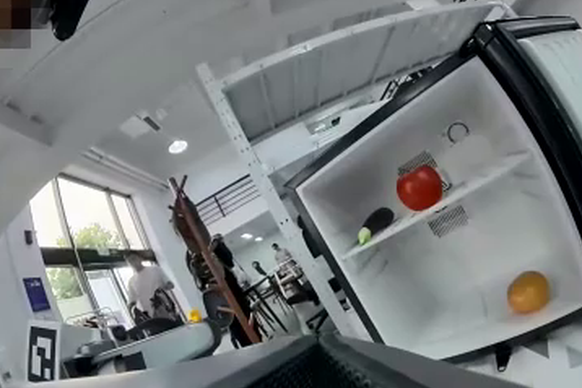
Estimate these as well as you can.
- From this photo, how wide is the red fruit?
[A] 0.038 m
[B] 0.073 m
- [B] 0.073 m
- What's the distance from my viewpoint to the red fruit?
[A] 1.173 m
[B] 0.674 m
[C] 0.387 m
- [C] 0.387 m
